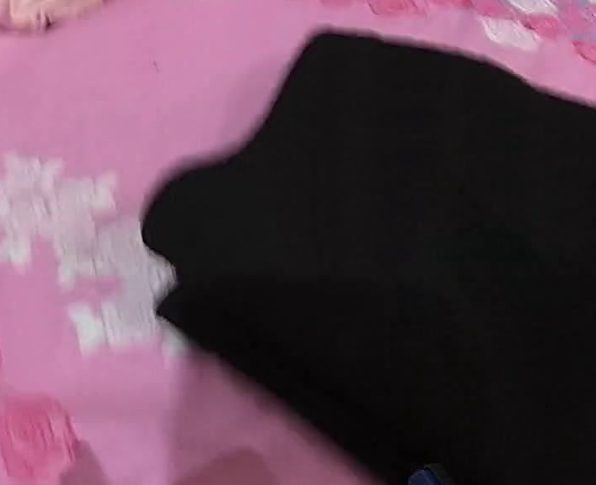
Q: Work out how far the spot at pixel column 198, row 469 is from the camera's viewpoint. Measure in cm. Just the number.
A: 15.2
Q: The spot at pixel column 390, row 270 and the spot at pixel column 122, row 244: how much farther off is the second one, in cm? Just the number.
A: 4.3
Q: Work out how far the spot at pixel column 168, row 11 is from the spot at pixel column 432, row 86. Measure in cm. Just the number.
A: 19.9
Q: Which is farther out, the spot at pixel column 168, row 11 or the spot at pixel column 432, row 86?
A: spot at pixel column 168, row 11
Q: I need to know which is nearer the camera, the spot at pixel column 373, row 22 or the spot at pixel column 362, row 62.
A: spot at pixel column 362, row 62
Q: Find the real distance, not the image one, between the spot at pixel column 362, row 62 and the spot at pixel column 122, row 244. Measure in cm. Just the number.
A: 12.9
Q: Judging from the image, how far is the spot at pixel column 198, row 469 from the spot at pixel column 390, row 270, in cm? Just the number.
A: 8.8
